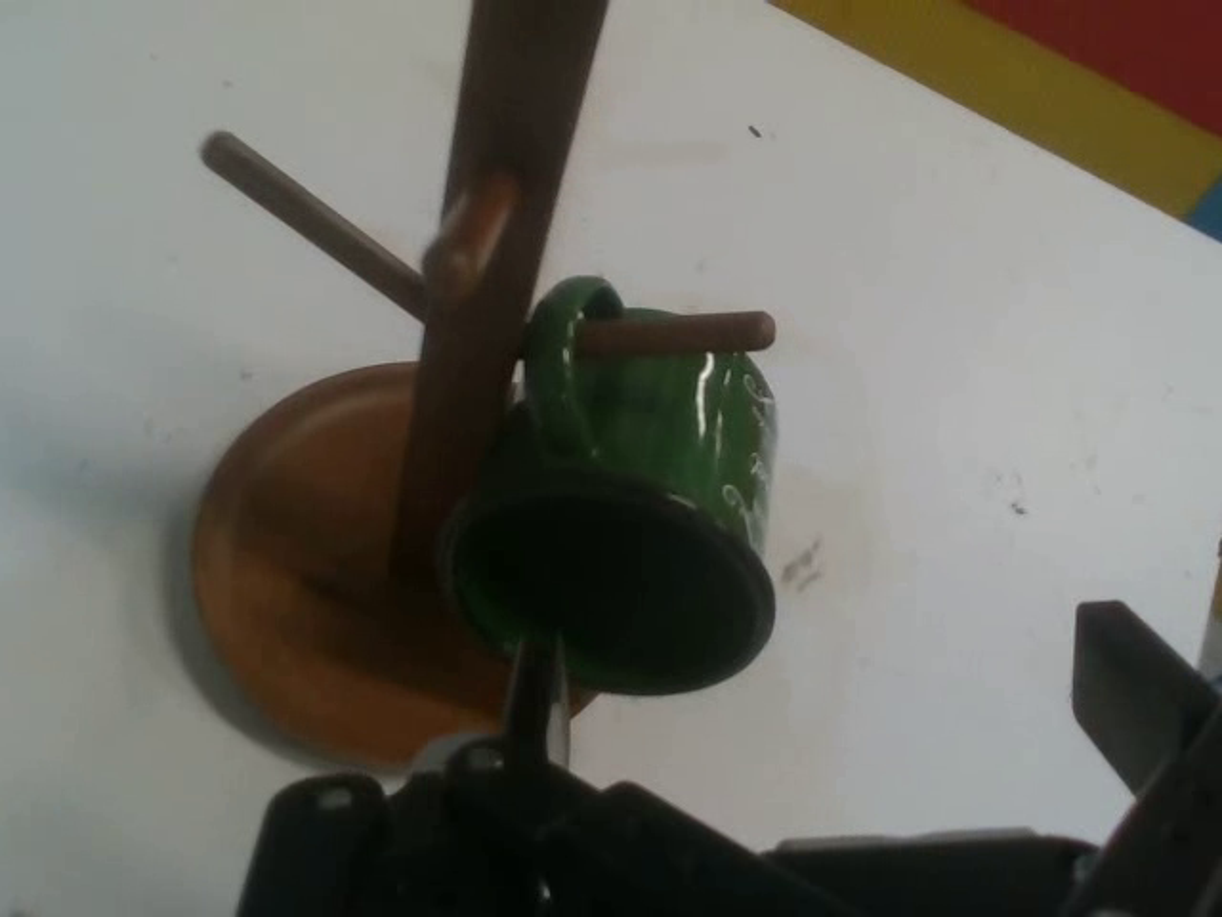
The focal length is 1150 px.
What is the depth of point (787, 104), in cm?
57.7
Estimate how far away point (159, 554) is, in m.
0.380
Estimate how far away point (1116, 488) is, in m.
0.494
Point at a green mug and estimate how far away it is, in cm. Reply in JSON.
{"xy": [608, 530], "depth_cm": 33.9}
